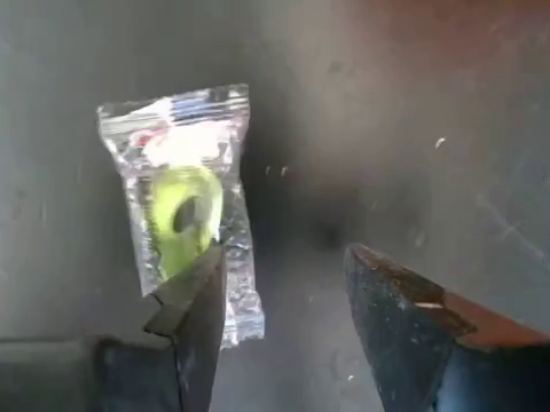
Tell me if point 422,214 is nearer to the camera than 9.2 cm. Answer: No
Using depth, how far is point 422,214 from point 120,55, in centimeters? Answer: The distance is about 11 cm.
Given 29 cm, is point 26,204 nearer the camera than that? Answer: Yes
